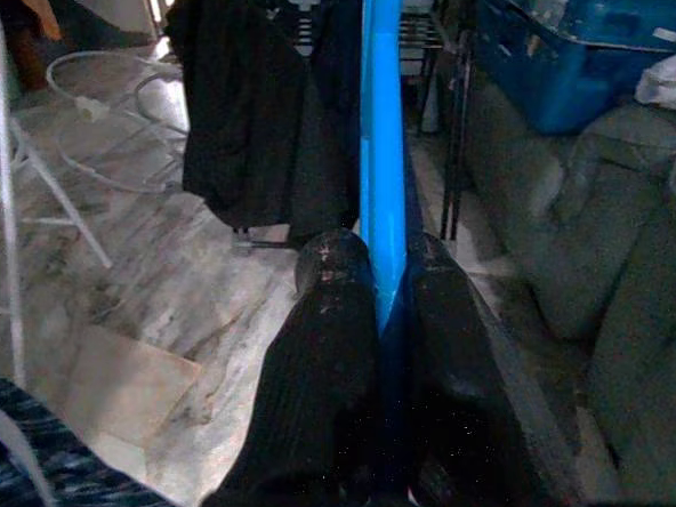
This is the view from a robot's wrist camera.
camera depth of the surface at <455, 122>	1.095 m.
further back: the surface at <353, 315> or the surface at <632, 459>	The surface at <632, 459>.
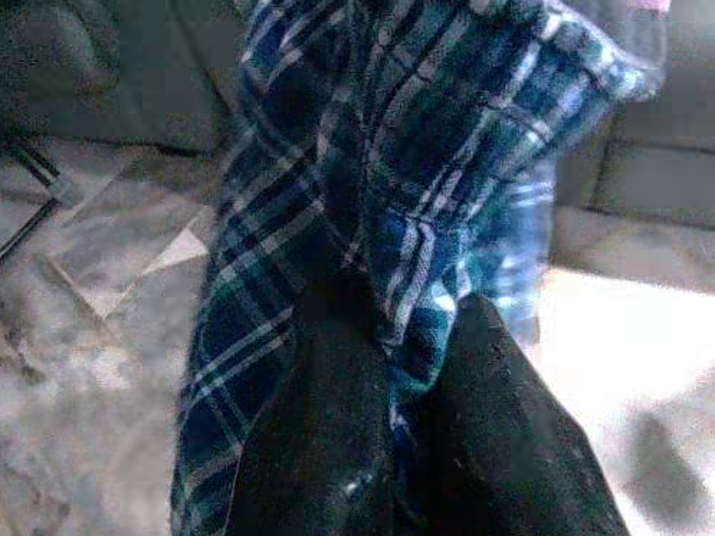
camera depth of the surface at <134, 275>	1.089 m.
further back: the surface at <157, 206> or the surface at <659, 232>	The surface at <157, 206>.
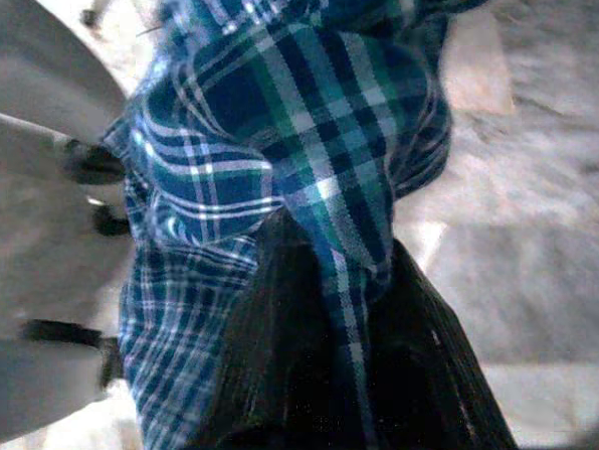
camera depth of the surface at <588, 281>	0.861 m.
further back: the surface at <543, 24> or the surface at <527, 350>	The surface at <543, 24>.
